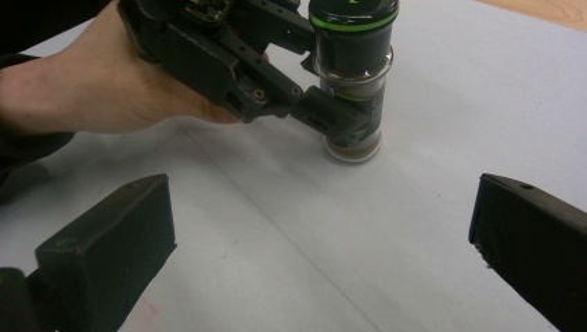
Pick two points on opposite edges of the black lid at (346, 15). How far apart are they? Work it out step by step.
Actual span ≈ 3.7 cm
Edge pixels: (310, 15), (395, 15)
Span in the image = 395 - 310 = 85 px
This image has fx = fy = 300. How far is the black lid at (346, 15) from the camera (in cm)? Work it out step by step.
Depth = focal length · actual span / span in the image = 300 · 3.7 / 85 = 13.1 cm
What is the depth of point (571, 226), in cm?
6.3
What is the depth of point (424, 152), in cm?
21.0
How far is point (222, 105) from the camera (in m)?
0.150
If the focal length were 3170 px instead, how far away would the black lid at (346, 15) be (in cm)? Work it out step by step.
Depth = focal length · actual span / span in the image = 3170 · 3.7 / 85 = 138.0 cm
